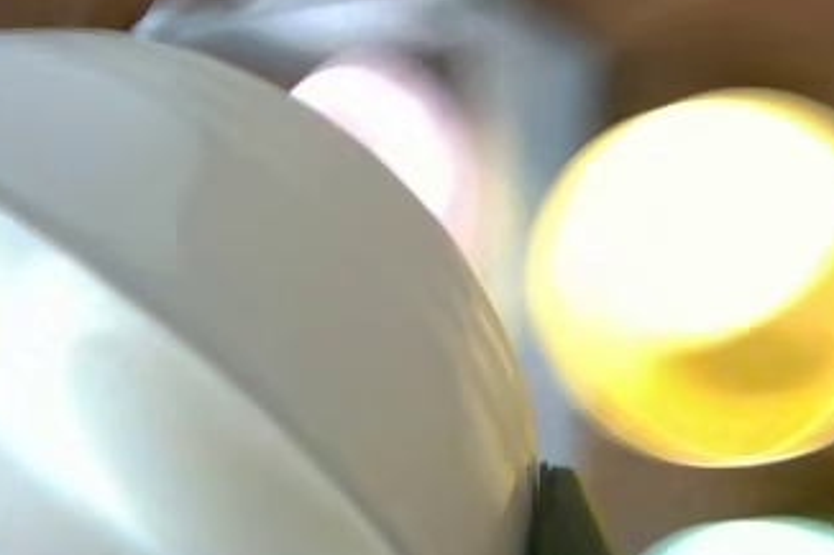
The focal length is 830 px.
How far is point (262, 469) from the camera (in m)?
0.13
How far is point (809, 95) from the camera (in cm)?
30.1
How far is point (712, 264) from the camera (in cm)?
31.6
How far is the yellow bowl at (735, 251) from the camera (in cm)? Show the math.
True size ≈ 12.7 cm
Edges: (665, 108), (803, 453)
Size in pixels = sqrt((803 - 665)^2 + (453 - 108)^2) = 372 px
Distance from the camera = focal length * true size / size in pixels = 830 * 12.7 / 372 = 28.3 cm
